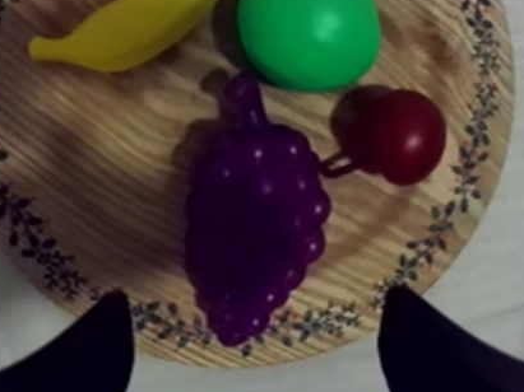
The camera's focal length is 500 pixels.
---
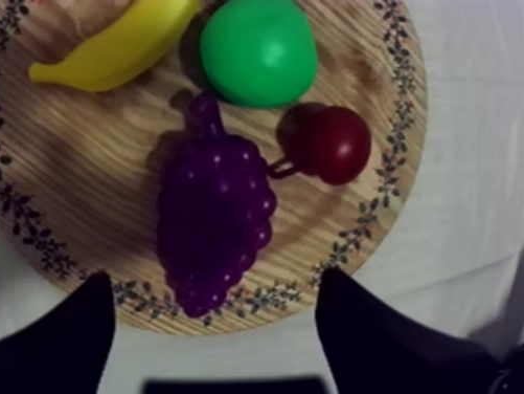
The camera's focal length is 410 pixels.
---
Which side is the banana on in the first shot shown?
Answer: Left
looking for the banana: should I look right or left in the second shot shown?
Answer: Left
